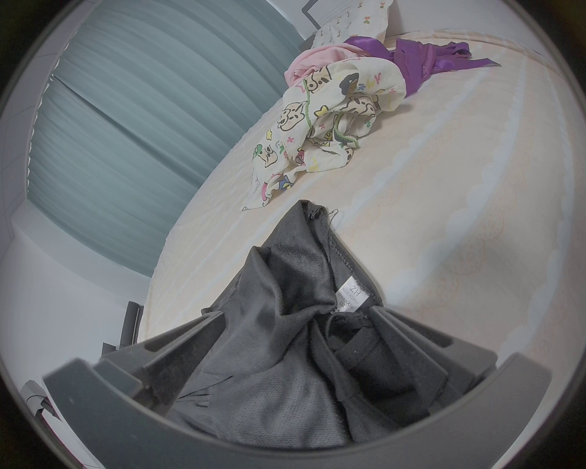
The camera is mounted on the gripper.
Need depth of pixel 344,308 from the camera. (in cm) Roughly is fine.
10
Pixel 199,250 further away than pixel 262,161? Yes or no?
yes
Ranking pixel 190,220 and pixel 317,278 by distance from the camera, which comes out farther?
pixel 190,220
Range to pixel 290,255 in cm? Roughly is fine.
13
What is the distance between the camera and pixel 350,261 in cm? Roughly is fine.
11
